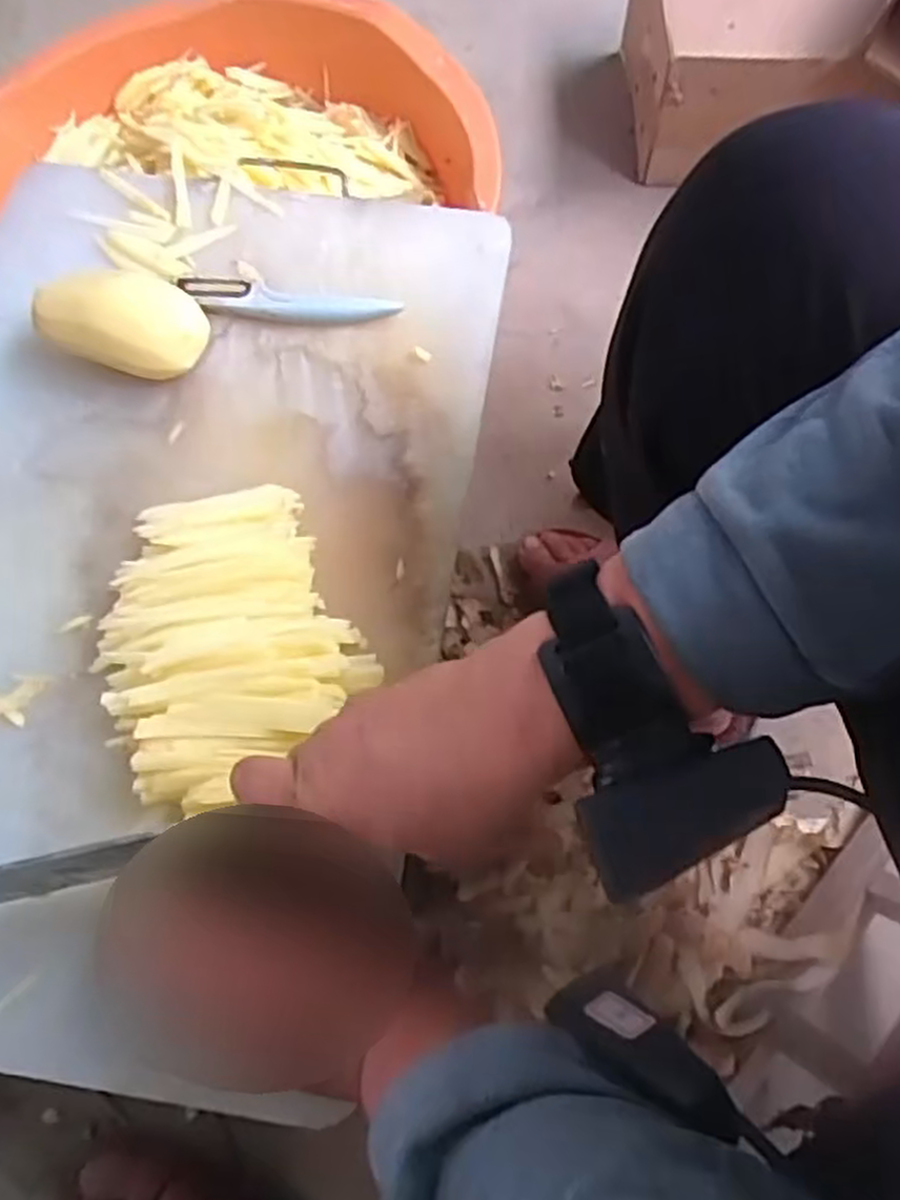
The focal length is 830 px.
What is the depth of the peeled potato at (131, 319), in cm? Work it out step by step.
Opposite edges: (40, 288), (206, 349)
Physical size ≈ 10.9 cm
Size in pixels = √((206 - 40)² + (349 - 288)²) = 177 px
Depth = focal length · physical size / size in pixels = 830 · 10.9 / 177 = 51.1 cm
